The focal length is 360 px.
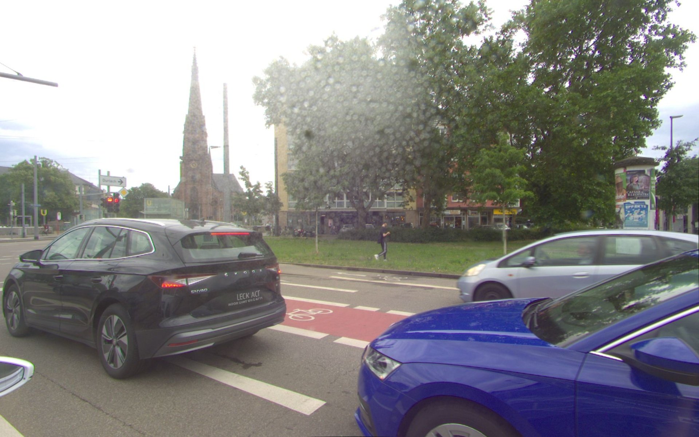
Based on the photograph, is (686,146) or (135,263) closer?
(135,263)

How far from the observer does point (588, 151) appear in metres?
21.5

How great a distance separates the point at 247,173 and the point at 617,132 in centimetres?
2439

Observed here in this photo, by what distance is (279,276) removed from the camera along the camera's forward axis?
4409 mm

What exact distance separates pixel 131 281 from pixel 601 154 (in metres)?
27.0

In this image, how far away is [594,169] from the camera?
24.6 meters

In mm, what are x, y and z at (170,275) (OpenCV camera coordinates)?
(-1714, 463, 3412)

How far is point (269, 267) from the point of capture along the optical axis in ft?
14.1

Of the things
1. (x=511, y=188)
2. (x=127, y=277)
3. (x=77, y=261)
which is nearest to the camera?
(x=127, y=277)

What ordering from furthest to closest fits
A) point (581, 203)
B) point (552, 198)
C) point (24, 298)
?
point (552, 198)
point (581, 203)
point (24, 298)

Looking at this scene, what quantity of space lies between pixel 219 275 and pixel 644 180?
1765 cm

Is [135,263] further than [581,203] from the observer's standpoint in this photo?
No

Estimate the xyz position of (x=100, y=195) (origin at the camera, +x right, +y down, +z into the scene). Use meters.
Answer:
(-33.19, -3.75, 47.59)

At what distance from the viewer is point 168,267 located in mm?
3512

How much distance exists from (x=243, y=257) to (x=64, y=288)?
85.6 inches

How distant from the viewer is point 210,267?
354 centimetres

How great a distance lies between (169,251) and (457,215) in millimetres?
56035

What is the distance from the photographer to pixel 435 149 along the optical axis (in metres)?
26.0

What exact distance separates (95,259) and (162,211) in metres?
38.0

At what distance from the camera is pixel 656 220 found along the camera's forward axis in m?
14.9

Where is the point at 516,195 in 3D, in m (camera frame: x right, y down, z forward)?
(5.88, -1.02, 12.66)

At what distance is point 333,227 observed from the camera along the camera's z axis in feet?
164

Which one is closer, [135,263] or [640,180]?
[135,263]
